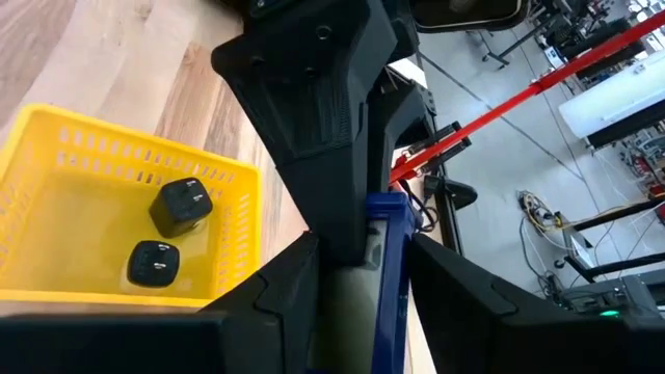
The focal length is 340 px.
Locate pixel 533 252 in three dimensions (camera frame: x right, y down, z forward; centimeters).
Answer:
(162.5, 50.9, 271.1)

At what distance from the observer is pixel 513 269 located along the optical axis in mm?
2390

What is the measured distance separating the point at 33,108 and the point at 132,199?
0.09m

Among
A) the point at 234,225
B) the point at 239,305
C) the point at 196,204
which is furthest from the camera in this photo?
the point at 234,225

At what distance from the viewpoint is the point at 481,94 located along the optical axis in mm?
3505

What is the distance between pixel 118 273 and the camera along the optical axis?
232mm

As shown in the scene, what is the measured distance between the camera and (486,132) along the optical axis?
3.17 m

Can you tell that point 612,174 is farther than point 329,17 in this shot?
Yes

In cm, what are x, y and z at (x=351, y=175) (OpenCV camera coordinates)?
(0.6, -0.5, 10.3)

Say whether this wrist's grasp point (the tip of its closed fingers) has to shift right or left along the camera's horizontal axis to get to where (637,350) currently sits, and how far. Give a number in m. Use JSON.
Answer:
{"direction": "right", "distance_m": 0.022}

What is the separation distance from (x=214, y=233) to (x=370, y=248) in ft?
0.71

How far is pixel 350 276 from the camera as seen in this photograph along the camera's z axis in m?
0.10

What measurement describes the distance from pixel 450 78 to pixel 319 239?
138.13 inches

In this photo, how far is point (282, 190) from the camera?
355 mm

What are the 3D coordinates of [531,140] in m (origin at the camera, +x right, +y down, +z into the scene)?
(2.298, -0.567, 3.877)

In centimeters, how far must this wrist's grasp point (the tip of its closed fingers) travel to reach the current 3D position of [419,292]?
2.3

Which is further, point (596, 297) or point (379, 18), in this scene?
point (596, 297)

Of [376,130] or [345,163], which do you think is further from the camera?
[376,130]

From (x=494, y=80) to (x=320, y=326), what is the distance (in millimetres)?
4531

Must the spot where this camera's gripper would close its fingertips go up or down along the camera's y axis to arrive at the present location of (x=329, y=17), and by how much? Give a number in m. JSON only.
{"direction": "up", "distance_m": 0.072}

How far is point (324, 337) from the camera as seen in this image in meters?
0.10

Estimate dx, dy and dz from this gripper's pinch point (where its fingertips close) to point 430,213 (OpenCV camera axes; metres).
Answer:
(0.134, 0.016, 0.389)

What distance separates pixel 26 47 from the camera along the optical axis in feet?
0.85

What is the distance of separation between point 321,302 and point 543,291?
3.00 m

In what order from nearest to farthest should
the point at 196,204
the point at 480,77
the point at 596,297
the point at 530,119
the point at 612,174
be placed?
1. the point at 196,204
2. the point at 596,297
3. the point at 480,77
4. the point at 530,119
5. the point at 612,174

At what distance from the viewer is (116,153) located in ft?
0.76

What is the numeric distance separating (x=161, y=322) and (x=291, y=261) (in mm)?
48
